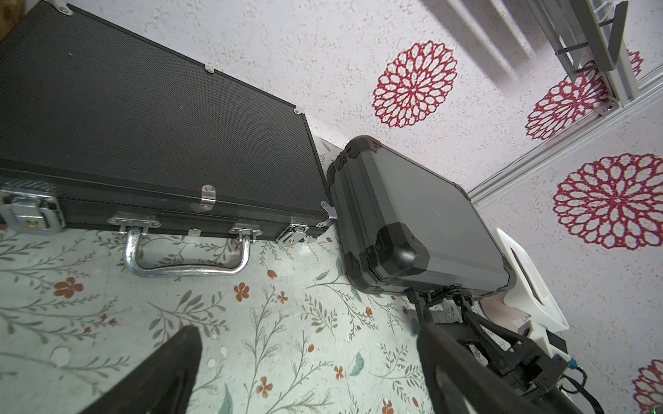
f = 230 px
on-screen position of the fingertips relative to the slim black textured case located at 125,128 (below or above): Below.
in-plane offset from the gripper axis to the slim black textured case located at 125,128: Left by 6.2 inches and up by 2.1 inches.
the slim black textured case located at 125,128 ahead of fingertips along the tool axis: 5.4 inches.
